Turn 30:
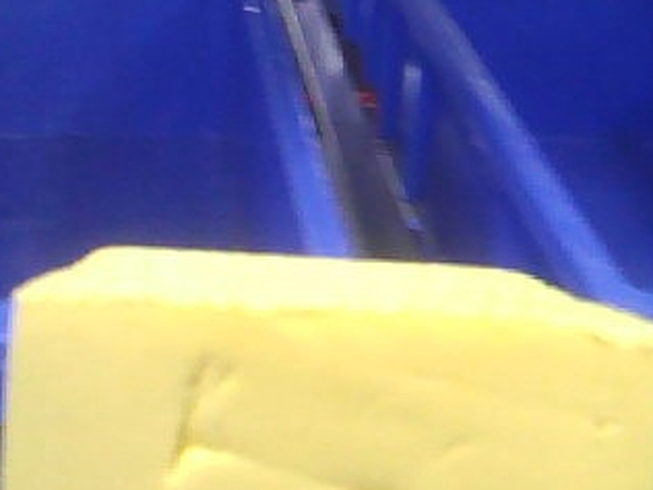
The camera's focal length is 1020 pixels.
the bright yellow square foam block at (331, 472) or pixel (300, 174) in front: The bright yellow square foam block at (331, 472).
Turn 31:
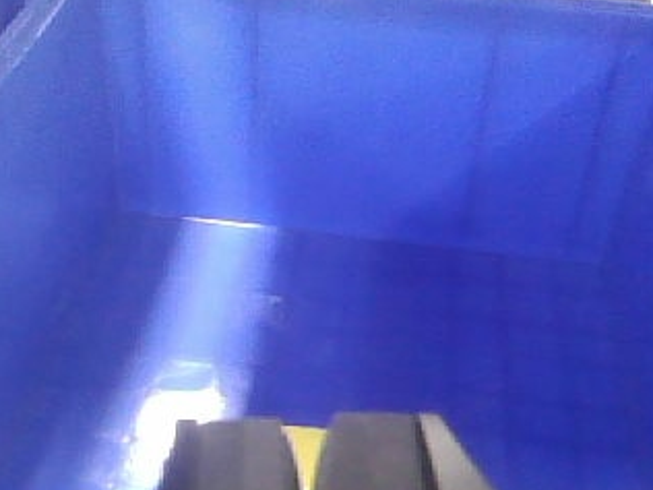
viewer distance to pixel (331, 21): 559 millimeters.
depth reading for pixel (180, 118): 600 millimeters.
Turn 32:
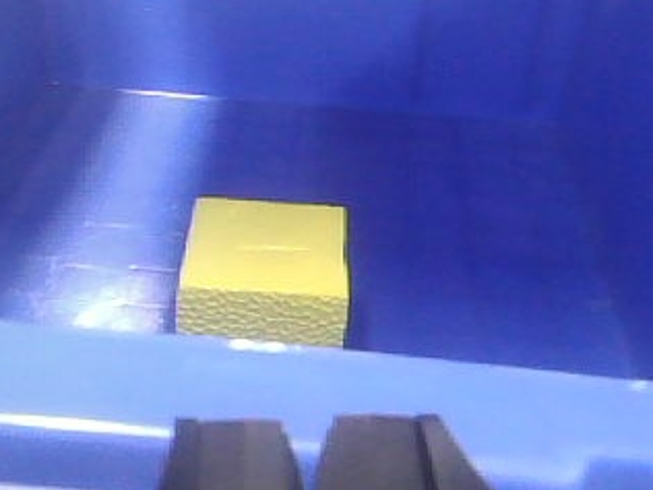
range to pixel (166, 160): 533 millimeters.
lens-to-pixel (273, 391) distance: 167 millimeters.
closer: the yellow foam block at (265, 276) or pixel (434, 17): The yellow foam block at (265, 276).
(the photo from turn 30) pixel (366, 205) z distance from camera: 712 millimeters.
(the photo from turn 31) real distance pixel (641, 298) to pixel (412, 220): 147 millimeters.
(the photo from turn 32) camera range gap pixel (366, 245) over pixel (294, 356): 306 millimeters.
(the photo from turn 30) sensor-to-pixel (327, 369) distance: 78 millimeters.
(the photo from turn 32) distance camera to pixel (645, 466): 160 millimeters.
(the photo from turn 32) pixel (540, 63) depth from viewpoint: 581 millimeters.
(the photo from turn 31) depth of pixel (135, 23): 569 millimeters.
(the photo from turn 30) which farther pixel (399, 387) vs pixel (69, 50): Pixel (69, 50).
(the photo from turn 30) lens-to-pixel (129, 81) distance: 830 millimeters.
